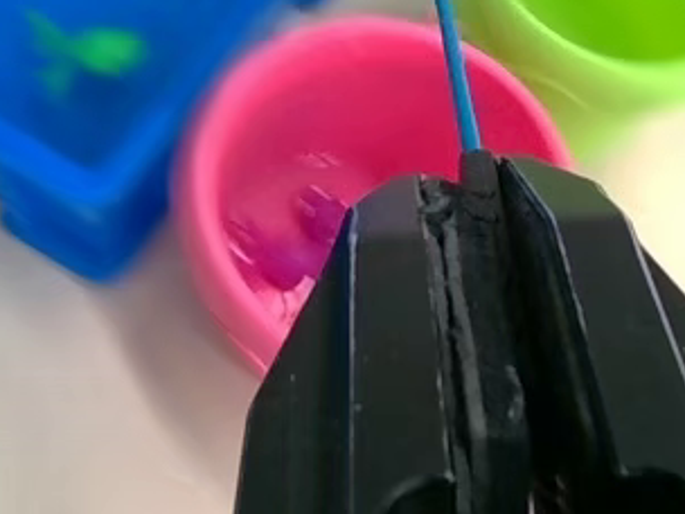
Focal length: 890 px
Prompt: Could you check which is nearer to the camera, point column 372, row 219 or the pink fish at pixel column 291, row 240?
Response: point column 372, row 219

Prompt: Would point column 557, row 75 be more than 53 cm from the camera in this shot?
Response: no

